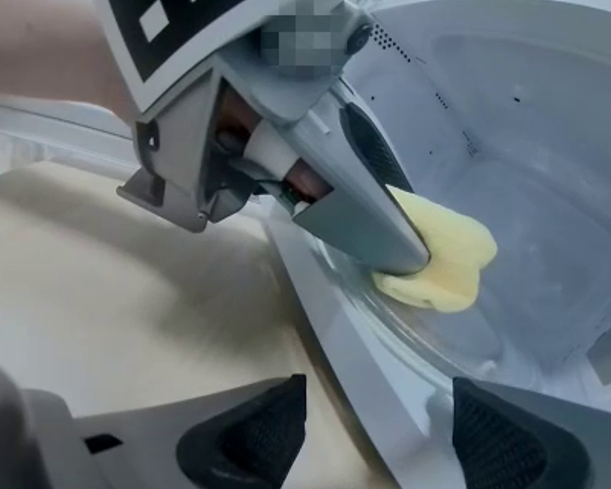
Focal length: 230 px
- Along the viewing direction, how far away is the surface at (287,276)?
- About 7.6 inches.
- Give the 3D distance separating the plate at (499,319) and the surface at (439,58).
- About 11.3 inches.
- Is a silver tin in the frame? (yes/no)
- No.
